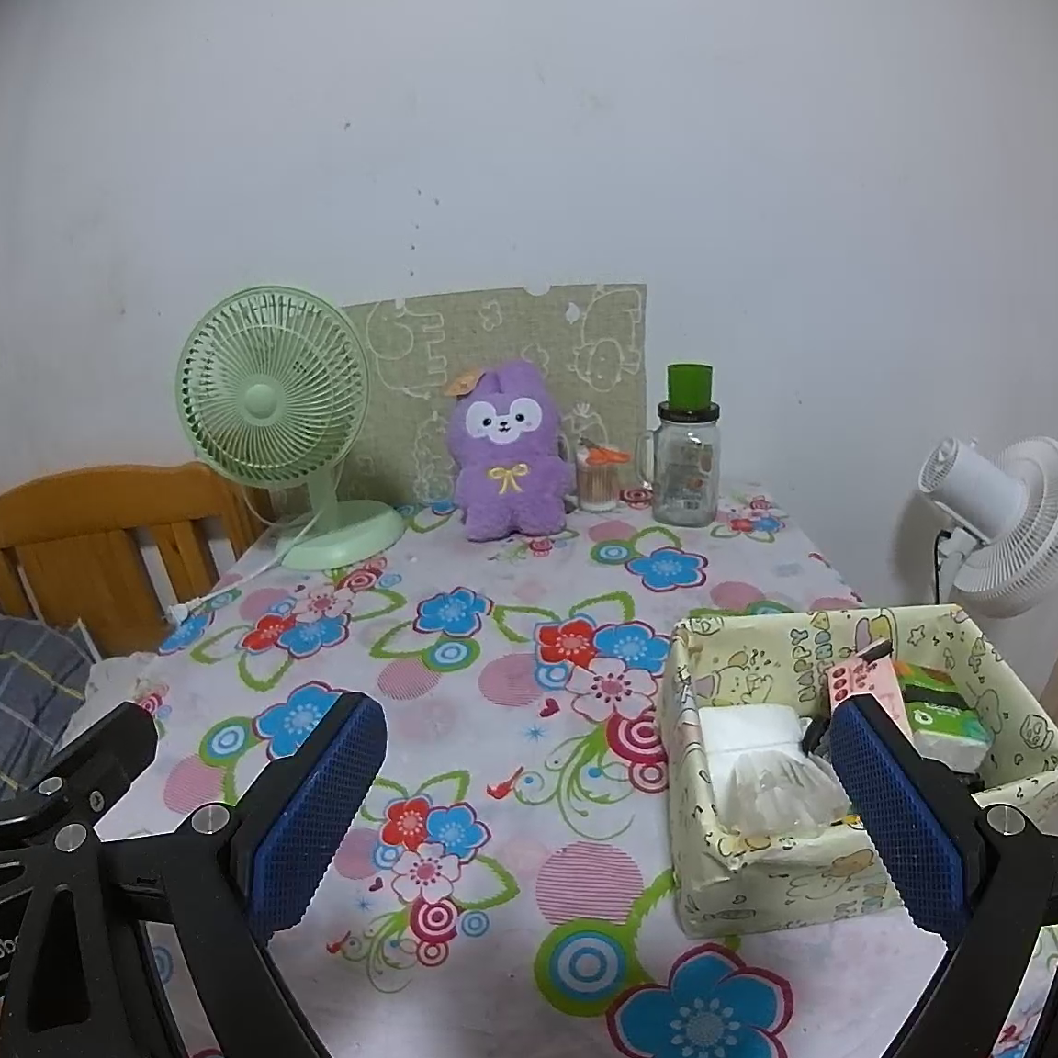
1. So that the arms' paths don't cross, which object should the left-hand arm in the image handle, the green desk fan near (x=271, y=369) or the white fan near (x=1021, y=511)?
The green desk fan.
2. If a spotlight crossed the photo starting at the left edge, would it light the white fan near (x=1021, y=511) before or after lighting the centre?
After.
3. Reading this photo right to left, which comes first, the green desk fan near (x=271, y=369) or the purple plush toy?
The purple plush toy.
